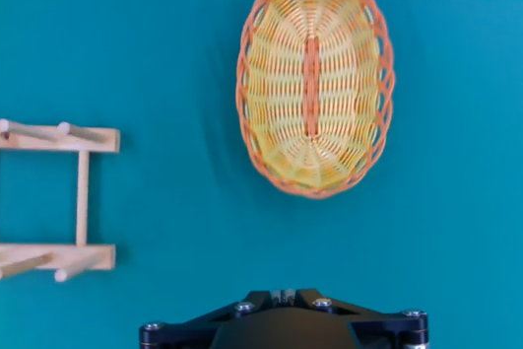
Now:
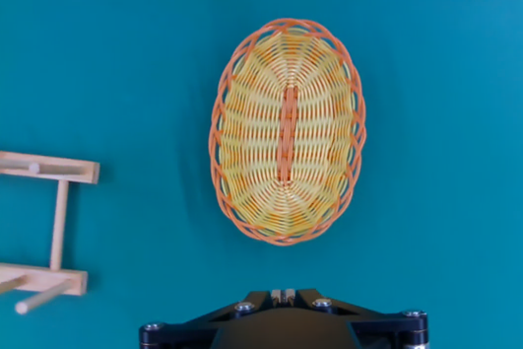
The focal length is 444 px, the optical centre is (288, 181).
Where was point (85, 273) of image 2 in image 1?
[113, 247]
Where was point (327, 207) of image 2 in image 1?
[359, 157]
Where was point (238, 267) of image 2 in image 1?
[272, 228]
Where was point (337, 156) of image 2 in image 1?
[364, 105]
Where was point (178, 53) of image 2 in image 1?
[192, 12]
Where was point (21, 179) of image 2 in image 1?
[37, 153]
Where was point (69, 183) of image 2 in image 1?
[90, 154]
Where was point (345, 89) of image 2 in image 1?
[368, 34]
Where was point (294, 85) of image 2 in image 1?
[315, 35]
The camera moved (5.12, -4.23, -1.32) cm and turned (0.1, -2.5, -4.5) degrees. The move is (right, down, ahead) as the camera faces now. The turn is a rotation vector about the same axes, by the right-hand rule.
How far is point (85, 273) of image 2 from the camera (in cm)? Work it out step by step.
In image 1: (113, 247)
Lens distortion: small
With the camera's turn undone = (113, 247) rotated by (-0.1, 2.5, 4.5) degrees = (130, 234)
Shift in x = 130 - 85 = 45 px
Pixels from centre = 130 - 288 = -158 px
Depth = (focal length * move right - pixels from centre * move ahead) / shift = (444 * 5.12 - (-158) * (-1.32)) / 45 = (2273.28 - 208.56) / 45 = 2064.72 / 45 = 45.9 cm
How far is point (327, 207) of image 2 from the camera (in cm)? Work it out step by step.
In image 1: (359, 157)
Lens distortion: small
With the camera's turn undone = (359, 157) rotated by (-0.1, 2.5, 4.5) degrees = (381, 164)
Shift in x = 381 - 327 = 54 px
Pixels from centre = 381 - 288 = 93 px
Depth = (focal length * move right - pixels from centre * move ahead) / shift = (444 * 5.12 - 93 * (-1.32)) / 54 = (2273.28 - (-122.76)) / 54 = 2396.04 / 54 = 44.4 cm
